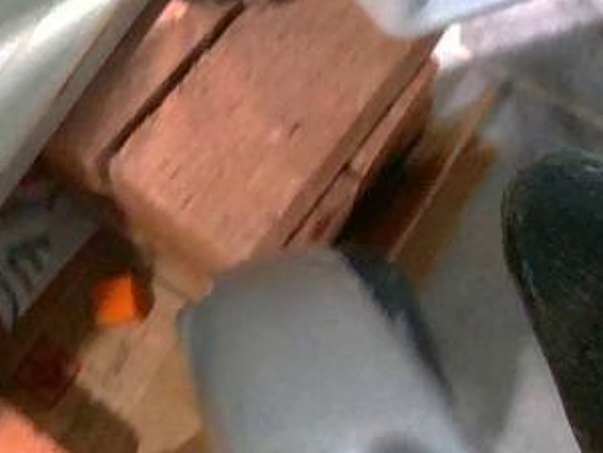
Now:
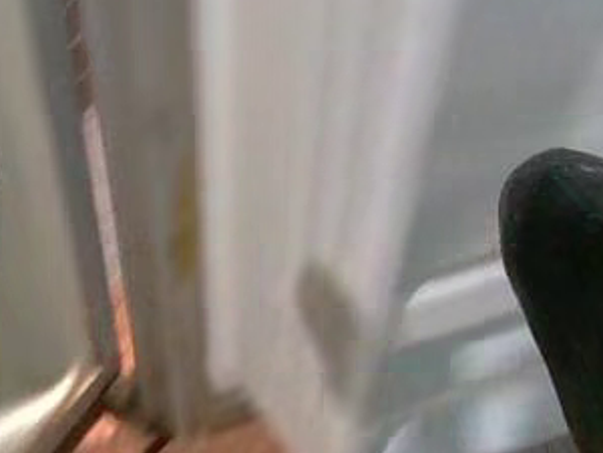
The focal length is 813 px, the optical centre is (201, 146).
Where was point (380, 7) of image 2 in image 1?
out of view
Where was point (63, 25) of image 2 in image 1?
out of view
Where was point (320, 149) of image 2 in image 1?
out of view
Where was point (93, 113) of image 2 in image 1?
out of view
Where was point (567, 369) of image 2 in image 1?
on the gripper
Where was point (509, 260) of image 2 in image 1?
on the gripper
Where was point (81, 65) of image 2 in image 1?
out of view
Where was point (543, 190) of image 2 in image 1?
on the gripper
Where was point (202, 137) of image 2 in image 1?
out of view
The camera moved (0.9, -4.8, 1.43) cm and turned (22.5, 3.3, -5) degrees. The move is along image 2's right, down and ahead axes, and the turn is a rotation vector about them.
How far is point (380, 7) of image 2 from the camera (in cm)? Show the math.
Match in image 1: out of view, so can't triangulate
Estimated depth ≈ 14.9 cm
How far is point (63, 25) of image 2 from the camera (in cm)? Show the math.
Match in image 1: out of view, so can't triangulate
Estimated depth ≈ 23.2 cm
